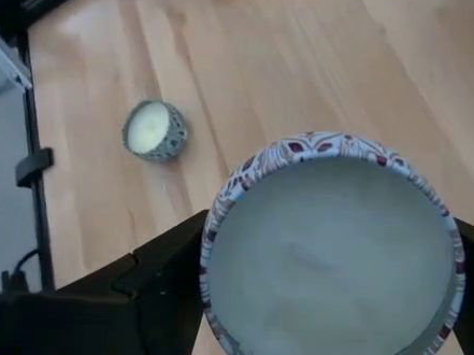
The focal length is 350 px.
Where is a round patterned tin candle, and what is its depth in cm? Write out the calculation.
Position in the image: (331, 249)
Edge pixels: (201, 243), (461, 243)
Apparent span = 461 - 201 = 260 px
True span ~ 5.7 cm
Distance from the camera = focal length * true span / apparent span = 350 * 5.7 / 260 = 7.7 cm
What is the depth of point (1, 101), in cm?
49.4
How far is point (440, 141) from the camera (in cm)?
28.1
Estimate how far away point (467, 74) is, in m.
0.287
